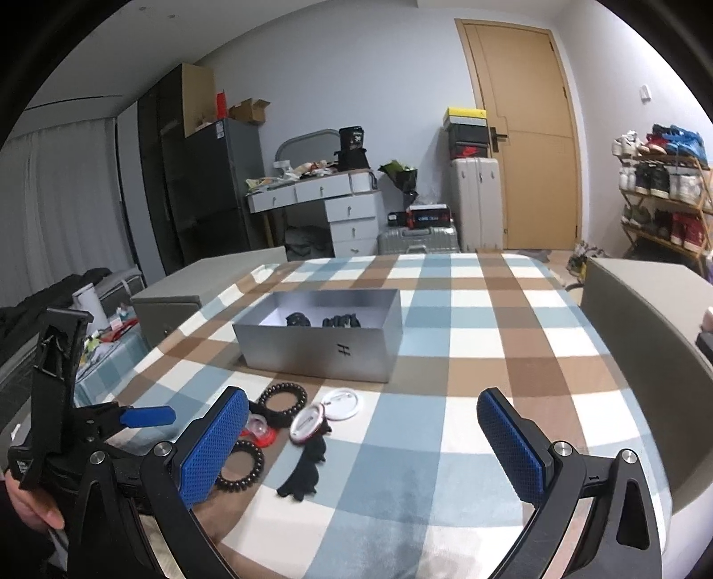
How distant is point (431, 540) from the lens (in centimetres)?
12.2

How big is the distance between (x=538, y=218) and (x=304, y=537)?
2.48 meters

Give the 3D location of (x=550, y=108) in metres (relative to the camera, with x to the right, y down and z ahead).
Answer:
(1.524, -1.650, 1.396)

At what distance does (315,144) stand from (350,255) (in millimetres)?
1009

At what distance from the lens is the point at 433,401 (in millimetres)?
237

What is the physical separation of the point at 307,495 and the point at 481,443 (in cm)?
13.9

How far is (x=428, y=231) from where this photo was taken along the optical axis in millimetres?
1471

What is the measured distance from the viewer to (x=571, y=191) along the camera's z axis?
66.22 inches

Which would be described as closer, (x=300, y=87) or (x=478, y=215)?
(x=478, y=215)

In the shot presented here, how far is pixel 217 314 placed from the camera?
50.7 cm

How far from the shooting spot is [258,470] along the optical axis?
0.603 feet

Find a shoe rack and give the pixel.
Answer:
(660, 191)

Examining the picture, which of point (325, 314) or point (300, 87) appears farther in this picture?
point (300, 87)

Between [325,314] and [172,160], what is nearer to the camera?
[325,314]

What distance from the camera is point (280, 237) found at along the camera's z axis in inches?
87.24

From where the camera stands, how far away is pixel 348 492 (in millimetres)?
166

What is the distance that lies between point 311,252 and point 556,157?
7.260 ft

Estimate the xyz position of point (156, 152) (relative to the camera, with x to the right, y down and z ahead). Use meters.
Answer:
(-2.033, -1.534, 1.780)
